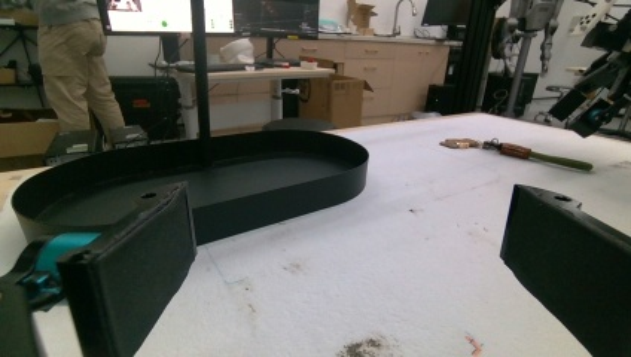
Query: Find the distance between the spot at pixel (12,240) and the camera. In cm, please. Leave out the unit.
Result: 23.1
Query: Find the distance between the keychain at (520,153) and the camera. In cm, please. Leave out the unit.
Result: 42.9
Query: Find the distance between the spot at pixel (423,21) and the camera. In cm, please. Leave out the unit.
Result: 297.1
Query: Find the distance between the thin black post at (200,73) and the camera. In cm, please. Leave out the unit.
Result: 31.4
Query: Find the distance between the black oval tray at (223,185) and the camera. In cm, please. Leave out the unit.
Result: 32.4
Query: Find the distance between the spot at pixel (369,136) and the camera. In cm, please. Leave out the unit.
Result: 51.0
